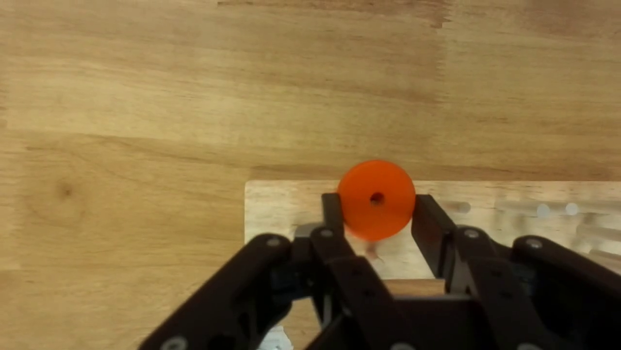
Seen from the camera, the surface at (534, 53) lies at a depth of 0.213 m.
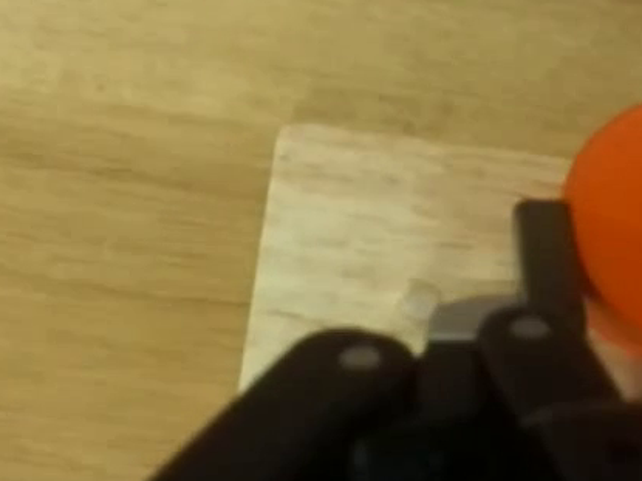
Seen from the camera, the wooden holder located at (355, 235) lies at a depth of 0.200 m.
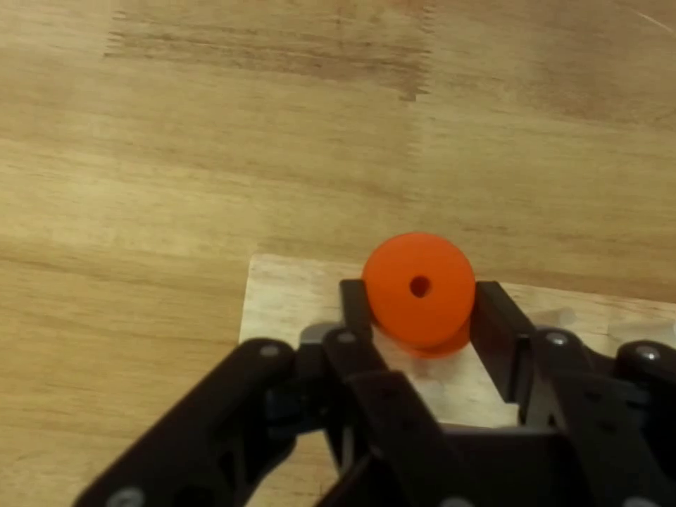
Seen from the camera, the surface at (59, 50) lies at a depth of 0.209 m.
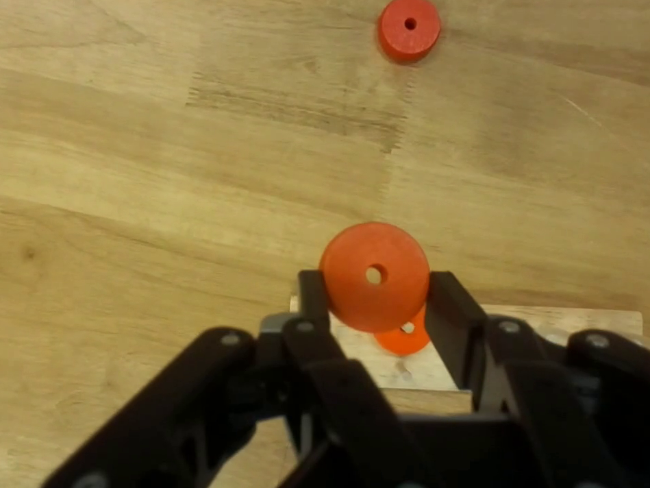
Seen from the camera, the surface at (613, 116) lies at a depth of 0.332 m.
